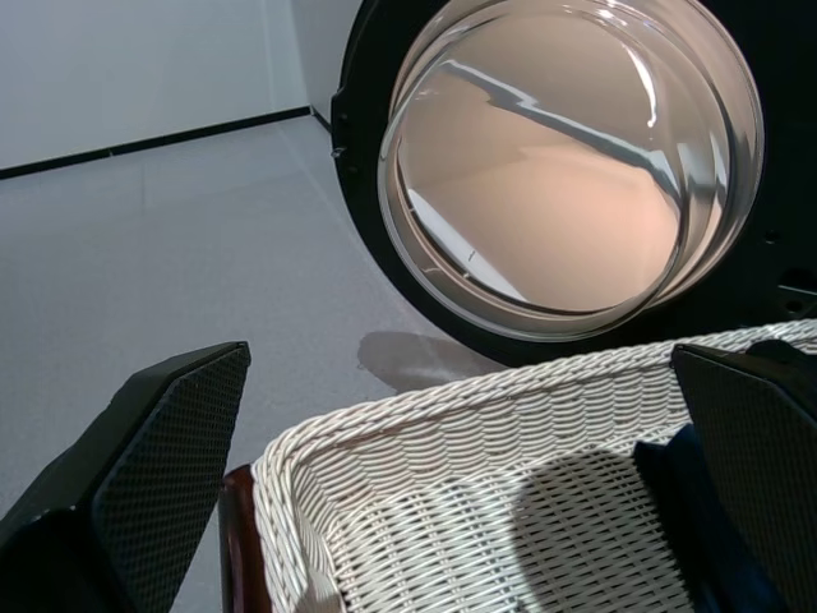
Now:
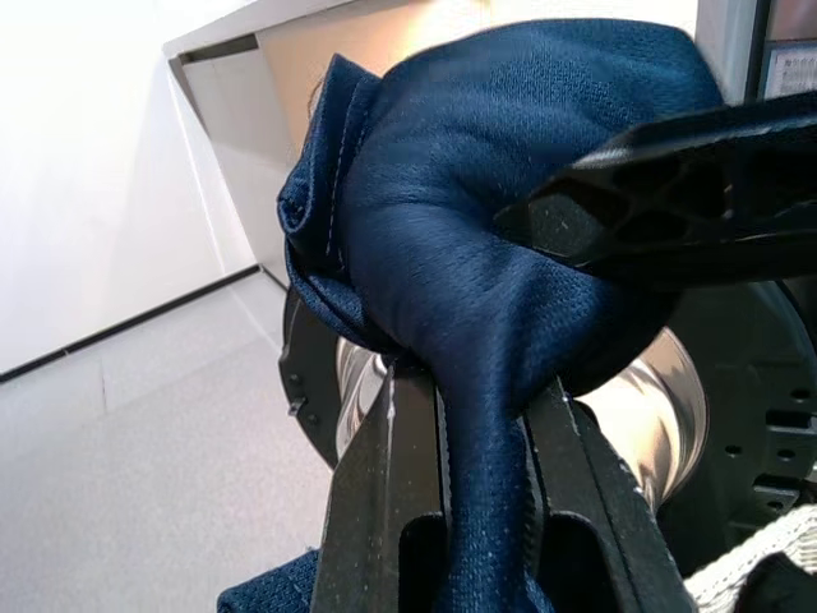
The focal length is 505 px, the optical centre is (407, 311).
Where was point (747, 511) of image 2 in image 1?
[763, 311]
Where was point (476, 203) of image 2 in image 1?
out of view
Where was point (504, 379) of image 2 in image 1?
moved
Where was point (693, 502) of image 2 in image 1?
[712, 297]
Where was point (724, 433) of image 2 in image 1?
[769, 213]
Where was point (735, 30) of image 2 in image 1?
out of view
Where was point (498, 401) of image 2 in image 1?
moved
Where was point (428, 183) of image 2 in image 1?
out of view
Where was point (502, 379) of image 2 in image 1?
moved
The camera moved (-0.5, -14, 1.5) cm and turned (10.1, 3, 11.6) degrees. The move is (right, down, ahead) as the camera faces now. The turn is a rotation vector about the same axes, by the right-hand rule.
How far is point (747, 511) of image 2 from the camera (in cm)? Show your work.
Same point in image 1: (763, 311)
Lens distortion: small
Without the rotation = (763, 311) rotated by (-10.1, -3, -11.6) degrees = (728, 331)
Parallax in y = 331 - 511 = -180 px
Pixels from centre = 331 - 311 = 20 px
Depth = (focal length * move down - pixels from centre * move ahead) / parallax = (505 * (-14) - 20 * 1.5) / (-180) = (-7070 - 30) / (-180) = -7100 / (-180) = 39.4 cm
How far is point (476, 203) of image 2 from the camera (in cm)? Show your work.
Same point in image 1: out of view, so can't triangulate
Depth by eye ~ 11.0 cm
